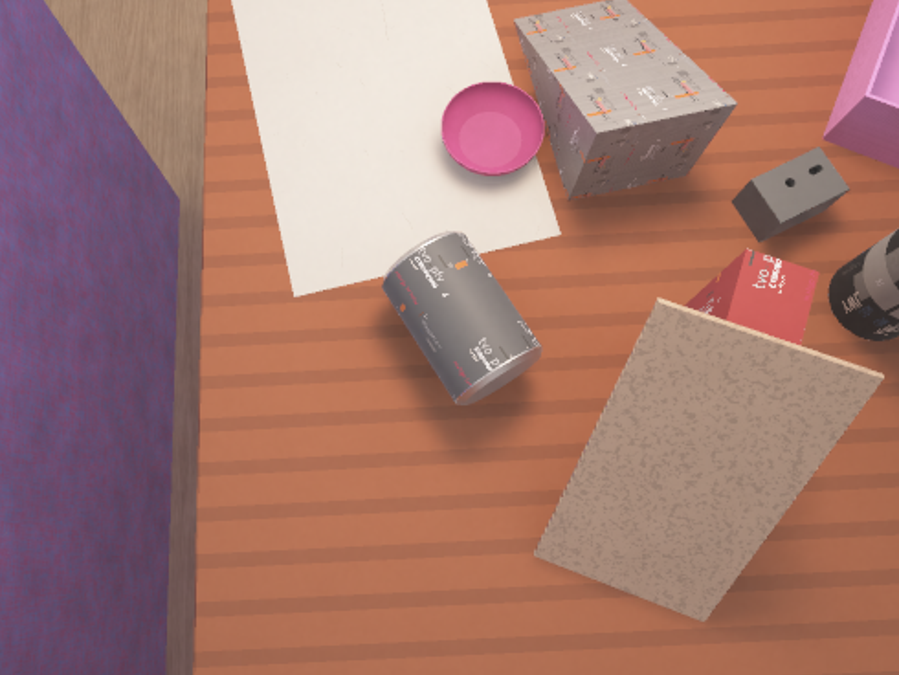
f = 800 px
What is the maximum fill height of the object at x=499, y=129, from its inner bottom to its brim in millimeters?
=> ~21 millimeters.
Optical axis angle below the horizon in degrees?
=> ~75°.
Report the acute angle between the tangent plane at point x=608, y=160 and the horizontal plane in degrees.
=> ~90°.
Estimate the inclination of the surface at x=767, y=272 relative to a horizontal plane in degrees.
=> ~0°.
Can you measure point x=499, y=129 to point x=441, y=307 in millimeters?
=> ~196 millimeters.
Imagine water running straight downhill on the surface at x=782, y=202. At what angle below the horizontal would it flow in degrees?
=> ~1°.
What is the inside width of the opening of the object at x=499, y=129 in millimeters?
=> ~81 millimeters.
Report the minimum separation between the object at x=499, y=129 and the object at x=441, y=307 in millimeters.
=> ~64 millimeters.
